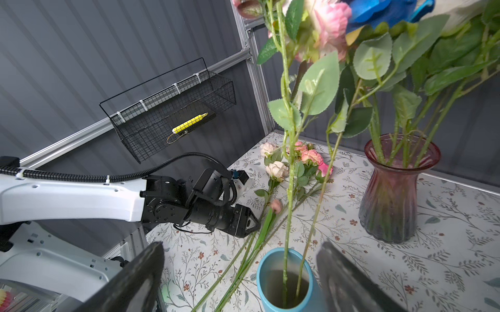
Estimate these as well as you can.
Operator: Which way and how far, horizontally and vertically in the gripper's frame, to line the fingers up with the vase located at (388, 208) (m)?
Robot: The gripper should go 0.278 m right and 0.151 m down.
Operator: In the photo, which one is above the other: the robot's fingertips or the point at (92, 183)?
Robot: In the photo, the point at (92, 183) is above the robot's fingertips.
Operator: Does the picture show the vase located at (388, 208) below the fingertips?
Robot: No.
